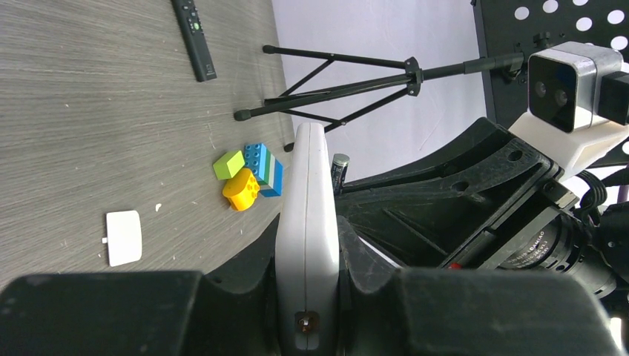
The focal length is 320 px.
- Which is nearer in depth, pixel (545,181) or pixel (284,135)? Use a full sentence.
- Measured from the camera, the closer of pixel (545,181) and pixel (284,135) is pixel (545,181).
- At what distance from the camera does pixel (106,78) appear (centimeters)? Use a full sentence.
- Judging by eye, pixel (106,78) is 30.6 centimetres from the camera.
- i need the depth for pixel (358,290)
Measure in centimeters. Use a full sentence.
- The camera sees pixel (358,290) at a depth of 6.4 centimetres.
